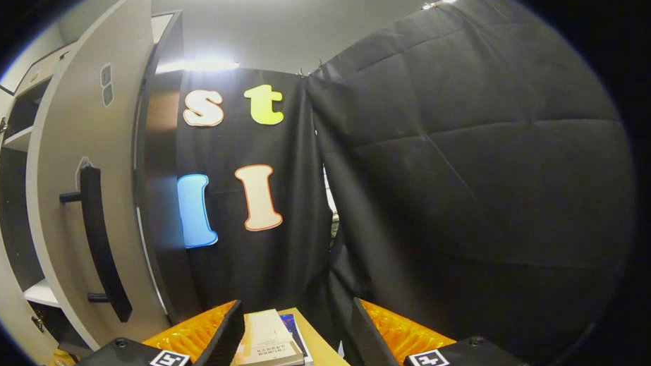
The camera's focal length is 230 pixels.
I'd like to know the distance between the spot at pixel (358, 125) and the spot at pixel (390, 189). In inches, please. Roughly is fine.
12 in.
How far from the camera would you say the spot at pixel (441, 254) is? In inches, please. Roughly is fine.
22 in.
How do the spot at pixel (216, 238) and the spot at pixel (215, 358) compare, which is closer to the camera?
The spot at pixel (215, 358).
